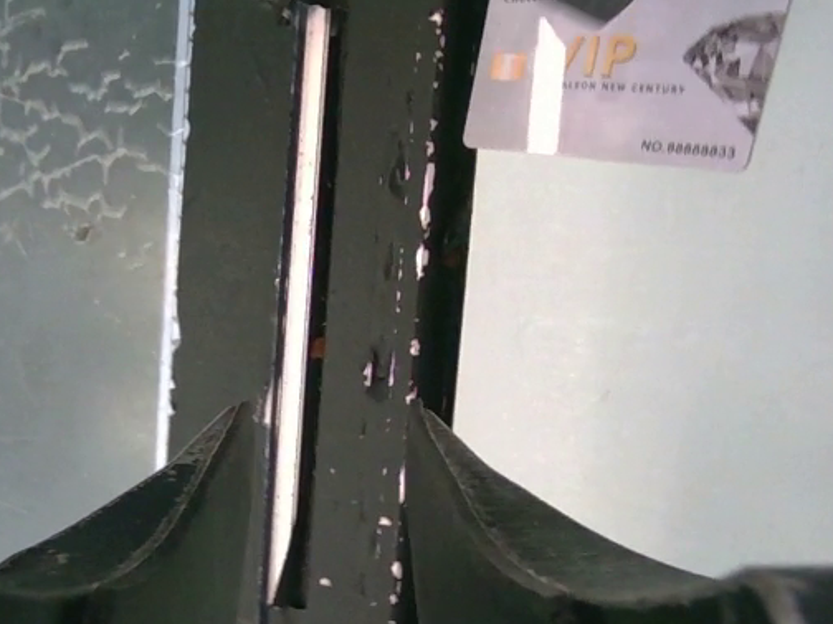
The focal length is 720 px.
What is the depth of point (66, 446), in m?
0.36
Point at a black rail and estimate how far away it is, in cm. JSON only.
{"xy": [356, 274], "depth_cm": 26.3}
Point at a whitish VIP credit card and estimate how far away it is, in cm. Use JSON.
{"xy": [628, 68], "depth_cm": 20.9}
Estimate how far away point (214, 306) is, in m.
0.30
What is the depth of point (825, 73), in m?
0.18
